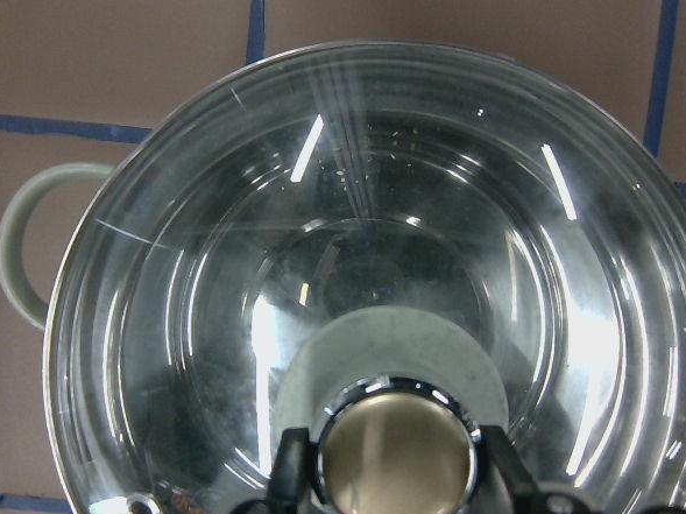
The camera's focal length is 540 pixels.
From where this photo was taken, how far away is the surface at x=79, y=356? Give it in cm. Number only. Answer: 19.4
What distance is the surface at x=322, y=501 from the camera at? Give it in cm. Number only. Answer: 13.6
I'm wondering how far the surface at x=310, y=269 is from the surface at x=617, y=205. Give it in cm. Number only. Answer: 14.5
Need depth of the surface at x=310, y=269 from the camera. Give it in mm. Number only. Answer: 274
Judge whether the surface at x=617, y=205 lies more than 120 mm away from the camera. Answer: Yep
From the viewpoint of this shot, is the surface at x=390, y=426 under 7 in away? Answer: Yep
